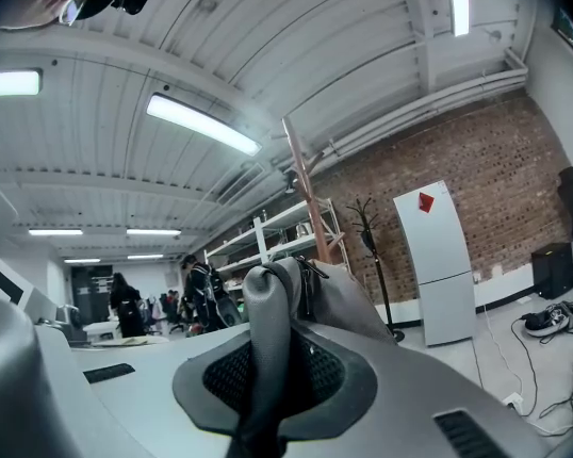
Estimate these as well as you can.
depth from camera for point [340, 130]
(A) 3.66 m (B) 2.15 m (C) 10.59 m (D) 6.22 m
B

Estimate the distance from the camera to point [220, 190].
(A) 2.89 m (B) 5.91 m (C) 0.69 m (D) 1.41 m
A

What depth would a depth sensor at the camera report for point [362, 191]?
(A) 4.24 m (B) 8.65 m (C) 17.65 m (D) 2.08 m
D

